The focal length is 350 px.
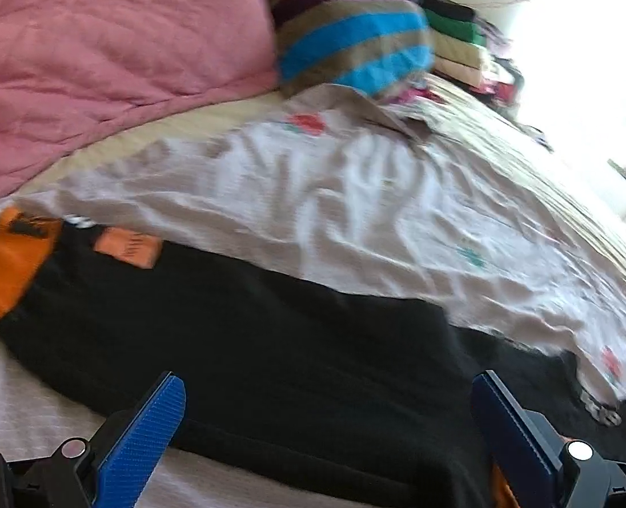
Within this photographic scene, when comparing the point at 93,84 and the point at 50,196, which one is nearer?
the point at 50,196

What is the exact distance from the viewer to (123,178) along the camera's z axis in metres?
0.262

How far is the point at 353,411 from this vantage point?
7.25 inches

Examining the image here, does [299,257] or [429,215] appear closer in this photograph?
[299,257]

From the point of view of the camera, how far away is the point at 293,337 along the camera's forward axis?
0.212 m

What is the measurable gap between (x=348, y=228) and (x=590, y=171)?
2849 mm

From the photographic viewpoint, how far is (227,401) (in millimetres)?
166

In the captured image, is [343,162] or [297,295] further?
[343,162]

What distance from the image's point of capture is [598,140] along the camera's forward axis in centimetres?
196.3

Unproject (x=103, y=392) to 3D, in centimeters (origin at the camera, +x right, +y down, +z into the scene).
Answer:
(-10.6, 6.7, 14.3)

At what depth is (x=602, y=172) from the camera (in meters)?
2.028

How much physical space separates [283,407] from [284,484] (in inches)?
1.68

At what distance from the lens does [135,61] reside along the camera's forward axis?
1.062 ft

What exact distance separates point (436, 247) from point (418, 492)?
258mm

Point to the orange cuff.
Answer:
(5, 265)

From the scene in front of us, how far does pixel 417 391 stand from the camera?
8.20 inches

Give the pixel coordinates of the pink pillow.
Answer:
(57, 48)

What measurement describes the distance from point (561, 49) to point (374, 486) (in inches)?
116.13

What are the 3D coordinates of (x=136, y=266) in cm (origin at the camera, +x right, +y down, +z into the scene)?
(-11.6, 0.6, 21.0)
